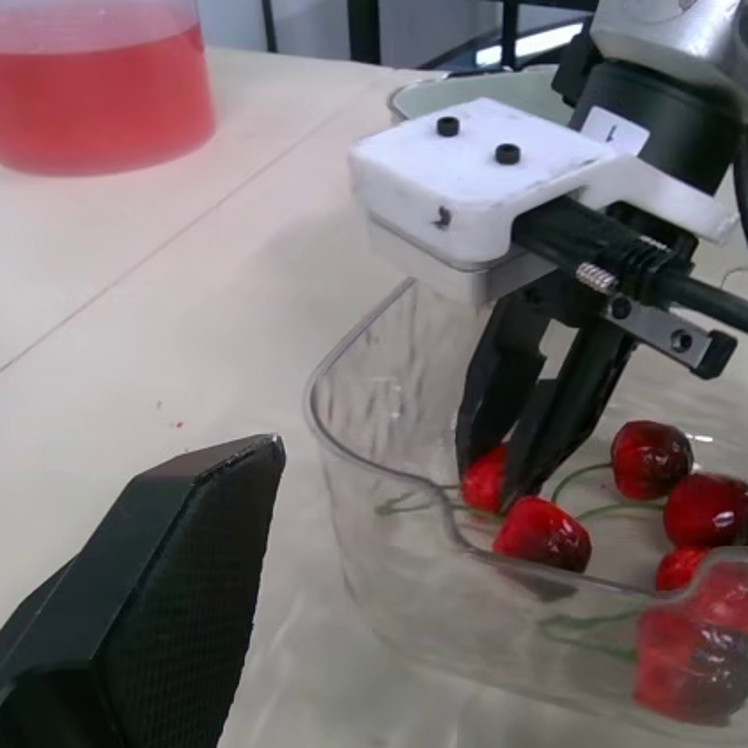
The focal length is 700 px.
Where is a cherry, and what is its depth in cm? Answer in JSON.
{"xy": [653, 456], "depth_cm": 24.4}
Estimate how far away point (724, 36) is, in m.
0.171
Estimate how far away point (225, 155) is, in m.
0.520
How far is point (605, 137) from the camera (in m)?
0.191
